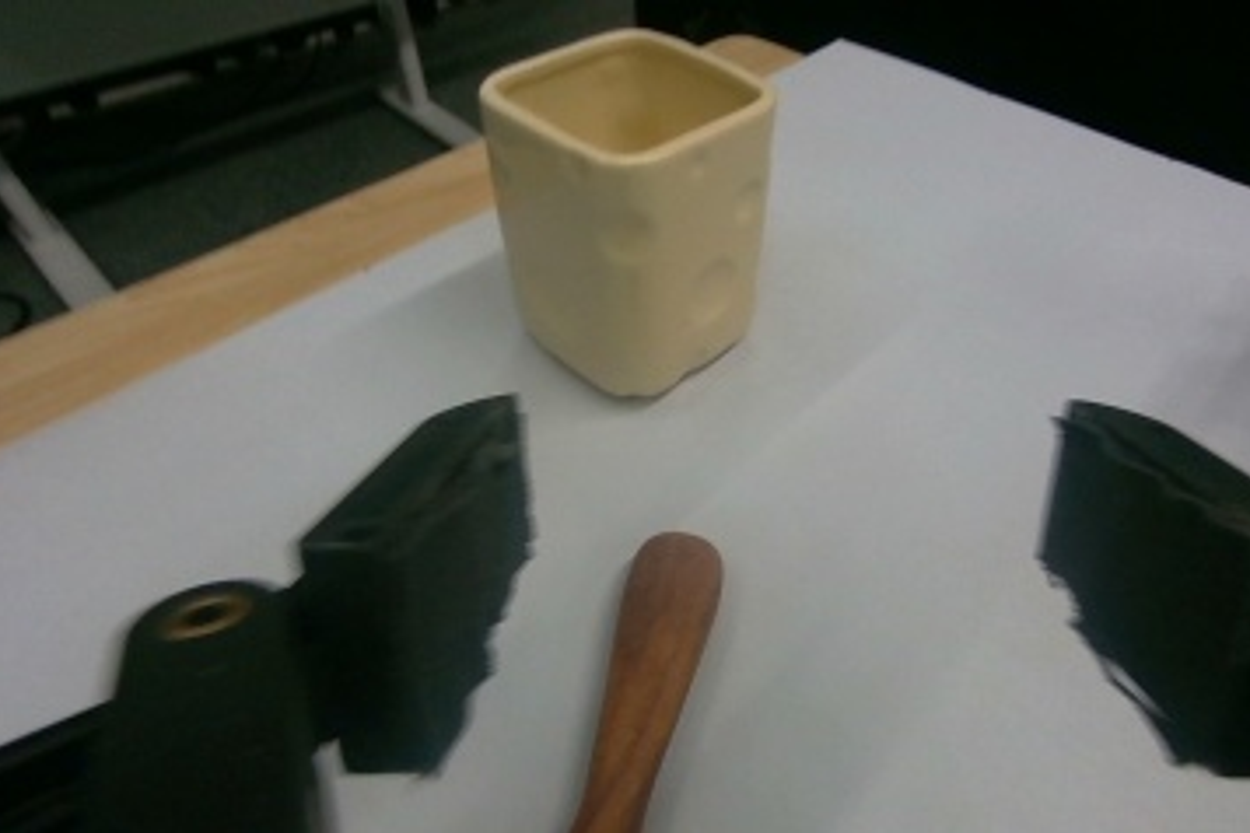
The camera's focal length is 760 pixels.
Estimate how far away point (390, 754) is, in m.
0.071
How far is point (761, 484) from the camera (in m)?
0.289
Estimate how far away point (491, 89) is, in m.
0.256
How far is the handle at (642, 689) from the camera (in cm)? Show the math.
True span ≈ 2.2 cm
Opposite edges: (608, 681), (683, 700)
Span in pixels = √((683 − 608)² + (700 − 681)²) = 77 px
Distance from the camera = focal length × true span / span in pixels = 760 × 2.2 / 77 = 21.7 cm
